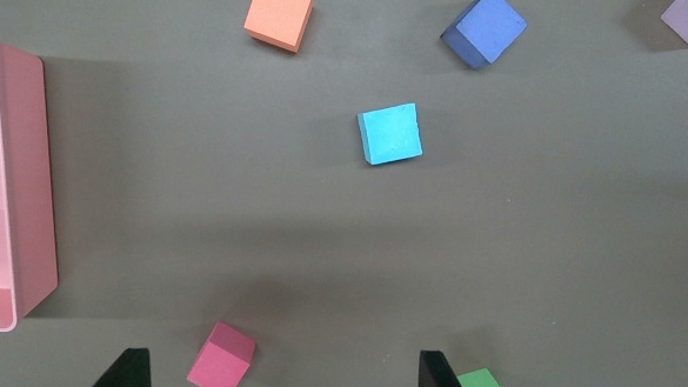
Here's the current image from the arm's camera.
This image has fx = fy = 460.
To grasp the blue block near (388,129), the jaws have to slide right.
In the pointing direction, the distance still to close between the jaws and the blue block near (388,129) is 36.2cm.
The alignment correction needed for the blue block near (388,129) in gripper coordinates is 9.3cm to the right and 9.7cm up.
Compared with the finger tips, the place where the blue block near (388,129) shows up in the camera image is higher.
